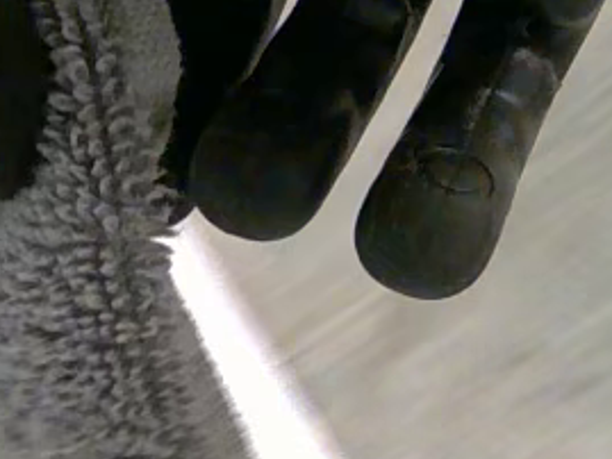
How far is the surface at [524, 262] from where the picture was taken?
about 62.7 cm
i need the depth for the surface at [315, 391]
about 66.5 cm
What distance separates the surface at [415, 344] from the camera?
about 64.5 cm
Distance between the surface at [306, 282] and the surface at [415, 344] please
about 9.4 cm
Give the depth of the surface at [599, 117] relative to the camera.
about 62.6 cm
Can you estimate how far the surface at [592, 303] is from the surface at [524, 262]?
about 4.9 cm
